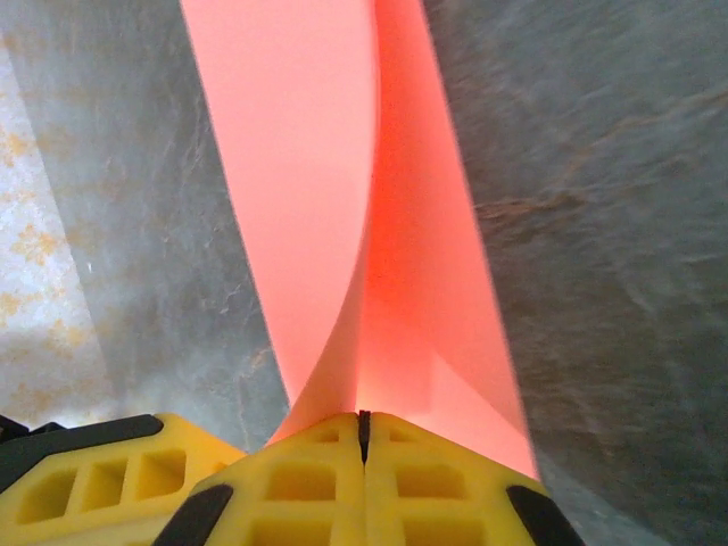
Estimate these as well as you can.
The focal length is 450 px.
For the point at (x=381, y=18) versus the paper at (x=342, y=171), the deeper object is the paper at (x=342, y=171).
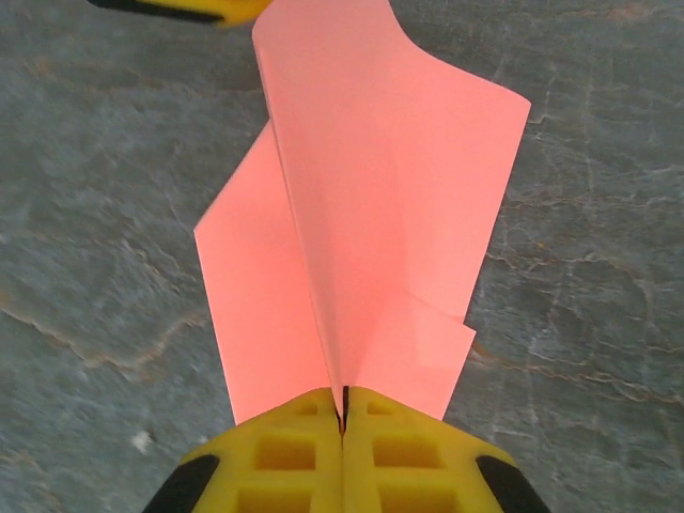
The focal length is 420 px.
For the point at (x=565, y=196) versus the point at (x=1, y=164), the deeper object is the point at (x=1, y=164).
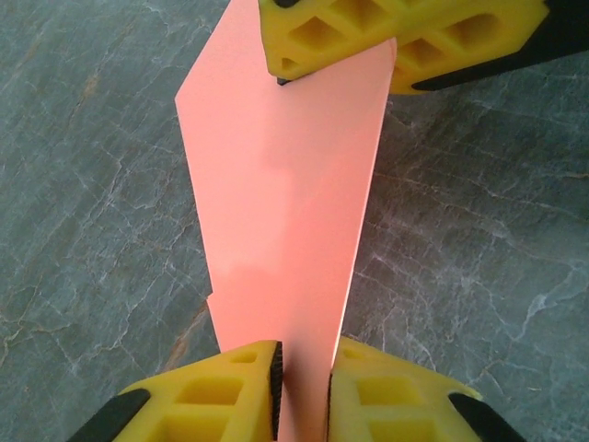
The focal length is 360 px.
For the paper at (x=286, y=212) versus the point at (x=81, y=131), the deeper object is the point at (x=81, y=131).
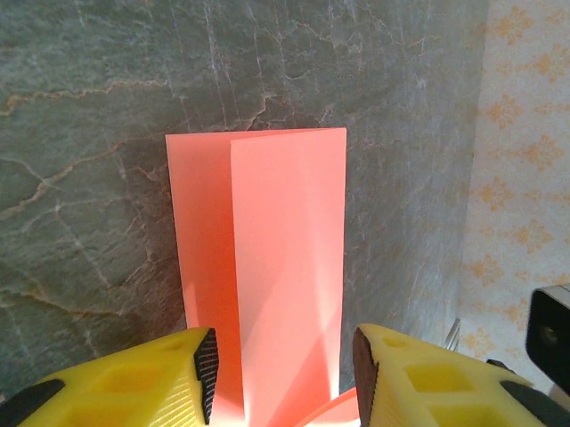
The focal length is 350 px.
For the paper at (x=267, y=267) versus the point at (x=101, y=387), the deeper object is the paper at (x=267, y=267).
